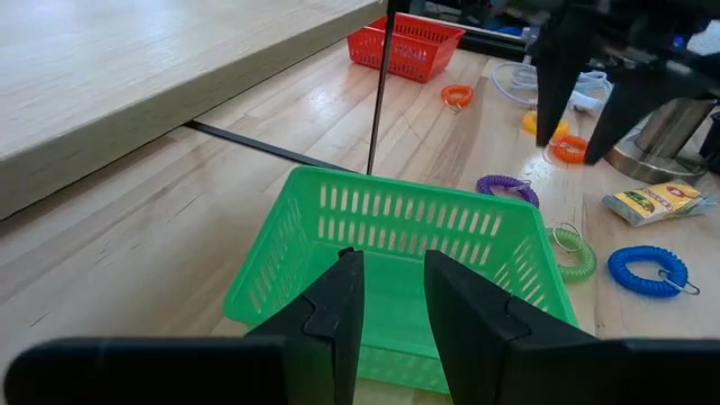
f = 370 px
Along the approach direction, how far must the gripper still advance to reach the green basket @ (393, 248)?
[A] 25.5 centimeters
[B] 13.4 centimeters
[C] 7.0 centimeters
B
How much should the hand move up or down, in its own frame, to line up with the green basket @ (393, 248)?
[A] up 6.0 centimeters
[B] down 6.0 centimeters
B
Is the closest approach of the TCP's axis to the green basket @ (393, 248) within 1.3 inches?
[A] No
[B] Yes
A
